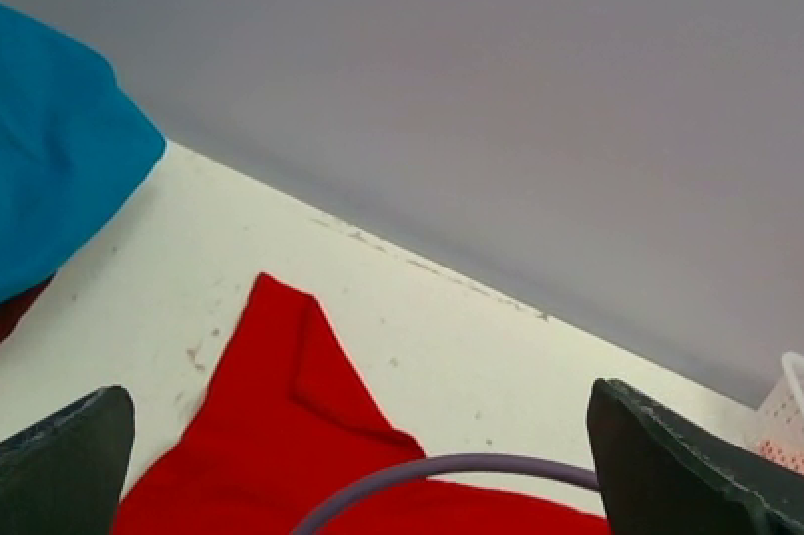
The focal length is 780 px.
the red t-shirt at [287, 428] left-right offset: left 0.077 m
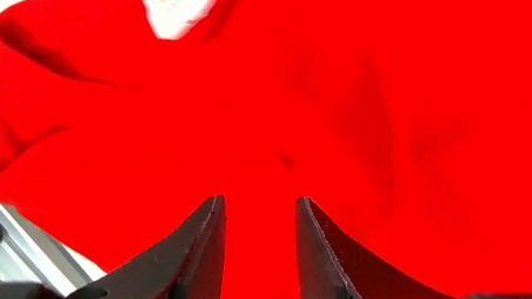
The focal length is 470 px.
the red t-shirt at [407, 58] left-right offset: right 0.055 m
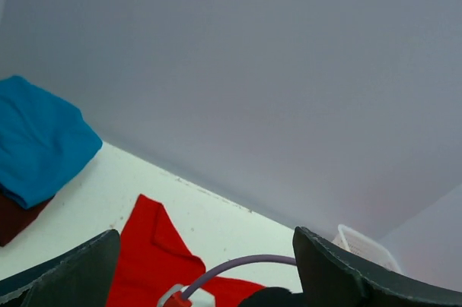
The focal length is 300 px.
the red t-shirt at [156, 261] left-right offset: left 0.115 m
